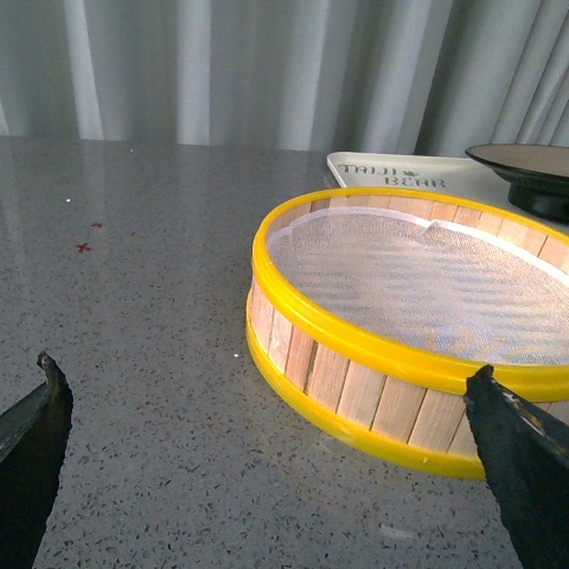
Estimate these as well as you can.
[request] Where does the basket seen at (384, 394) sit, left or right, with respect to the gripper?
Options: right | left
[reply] right
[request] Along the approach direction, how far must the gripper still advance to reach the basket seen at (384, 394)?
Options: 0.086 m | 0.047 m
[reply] 0.086 m
